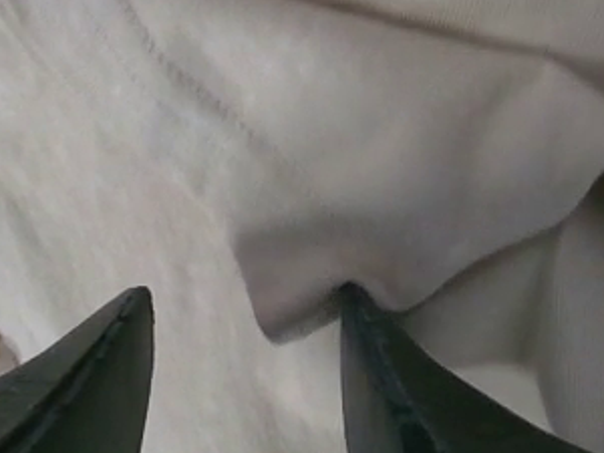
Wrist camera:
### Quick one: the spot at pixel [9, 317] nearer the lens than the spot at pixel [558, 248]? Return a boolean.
false

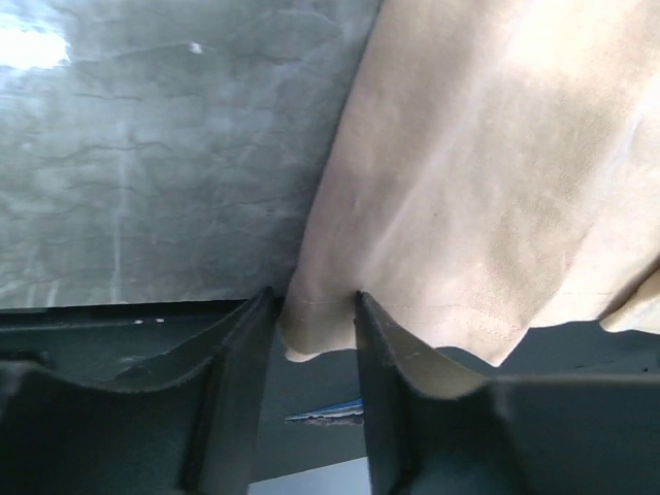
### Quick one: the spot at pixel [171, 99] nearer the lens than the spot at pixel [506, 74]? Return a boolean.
true

